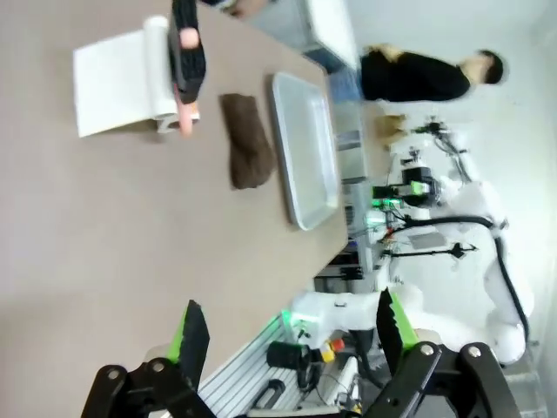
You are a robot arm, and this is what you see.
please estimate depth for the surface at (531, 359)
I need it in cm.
287.5 cm or so.
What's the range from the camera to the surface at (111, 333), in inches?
I'd say 11.8 in.
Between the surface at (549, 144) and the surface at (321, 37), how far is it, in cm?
~343.8 cm
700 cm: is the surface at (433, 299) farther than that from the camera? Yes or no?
No
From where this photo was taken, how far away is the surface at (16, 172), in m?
Maybe 0.214 m.
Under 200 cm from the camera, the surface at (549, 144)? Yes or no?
No
